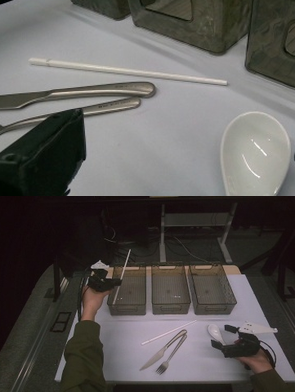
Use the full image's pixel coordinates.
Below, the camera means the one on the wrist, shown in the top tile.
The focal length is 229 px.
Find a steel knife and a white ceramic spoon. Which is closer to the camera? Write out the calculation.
Steel knife: pixel (49, 95), depth ≈ 23.0 cm
White ceramic spoon: pixel (255, 157), depth ≈ 14.4 cm
Depths: 14.4 < 23.0
Answer: white ceramic spoon
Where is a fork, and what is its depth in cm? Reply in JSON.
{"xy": [7, 126], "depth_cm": 21.0}
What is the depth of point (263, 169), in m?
0.138
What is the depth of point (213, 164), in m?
0.158
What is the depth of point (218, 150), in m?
0.164
